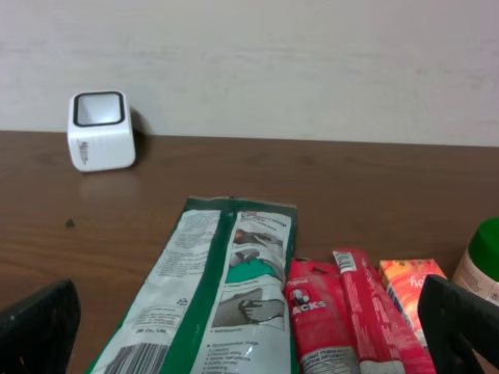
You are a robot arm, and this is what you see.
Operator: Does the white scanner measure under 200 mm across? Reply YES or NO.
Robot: YES.
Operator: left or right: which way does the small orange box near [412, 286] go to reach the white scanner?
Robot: Left.
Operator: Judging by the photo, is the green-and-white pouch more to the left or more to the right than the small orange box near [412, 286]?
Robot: Left.
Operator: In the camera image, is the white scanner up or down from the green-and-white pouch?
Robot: Up.
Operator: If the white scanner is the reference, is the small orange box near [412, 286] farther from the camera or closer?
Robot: Closer.
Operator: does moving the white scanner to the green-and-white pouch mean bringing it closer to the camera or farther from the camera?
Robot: Closer.
